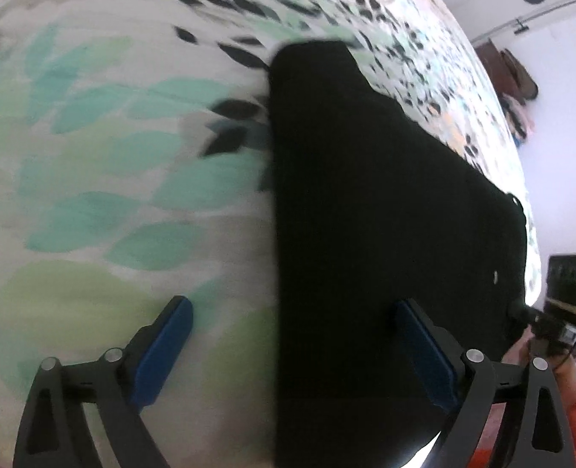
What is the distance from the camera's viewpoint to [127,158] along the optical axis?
109 millimetres

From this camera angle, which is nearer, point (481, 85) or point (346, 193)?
point (346, 193)

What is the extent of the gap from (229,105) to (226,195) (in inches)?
2.30

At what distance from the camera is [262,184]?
143 millimetres

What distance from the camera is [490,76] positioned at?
48.06 inches

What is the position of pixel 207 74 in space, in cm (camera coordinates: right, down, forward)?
(-5.2, -10.1, 13.8)

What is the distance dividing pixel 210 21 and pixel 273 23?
64 millimetres

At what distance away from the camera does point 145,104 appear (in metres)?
0.116

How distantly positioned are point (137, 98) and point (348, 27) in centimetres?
27.6

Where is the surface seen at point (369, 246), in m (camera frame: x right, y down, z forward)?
(0.039, 0.006, 0.123)

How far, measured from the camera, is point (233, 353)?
0.385ft

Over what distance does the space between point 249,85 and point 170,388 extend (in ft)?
0.595

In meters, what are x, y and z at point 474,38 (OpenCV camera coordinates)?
(1.907, -1.996, 1.587)

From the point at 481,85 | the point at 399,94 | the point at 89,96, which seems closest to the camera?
the point at 89,96

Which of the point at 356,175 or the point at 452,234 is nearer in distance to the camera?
the point at 356,175

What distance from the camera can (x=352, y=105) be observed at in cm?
13.9

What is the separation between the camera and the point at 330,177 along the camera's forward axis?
0.128 m

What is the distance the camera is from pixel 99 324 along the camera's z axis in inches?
3.52

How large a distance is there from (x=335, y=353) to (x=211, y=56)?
0.632 ft

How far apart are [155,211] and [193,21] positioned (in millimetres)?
154

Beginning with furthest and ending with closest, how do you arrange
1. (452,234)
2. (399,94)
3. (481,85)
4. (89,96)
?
(481,85)
(399,94)
(452,234)
(89,96)

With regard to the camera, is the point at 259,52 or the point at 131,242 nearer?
the point at 131,242

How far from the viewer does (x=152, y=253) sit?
0.357ft
